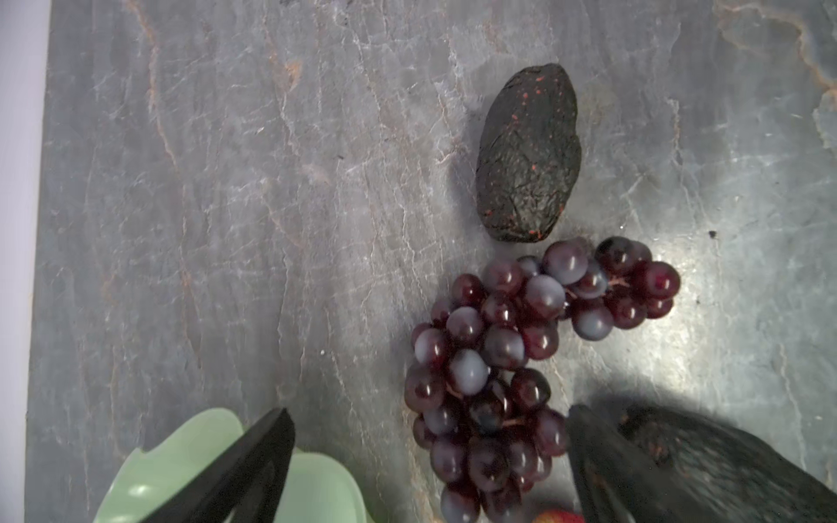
Query: To grasp the avocado at (x=530, y=146), what opening width is needed?
Result: 4.7 cm
Query: Distance of the avocado at (x=530, y=146) from the lens?
Result: Approximately 13.5 cm.
Query: Along the viewing direction, how far away is the pale green fruit bowl?
Result: Approximately 18.0 cm.
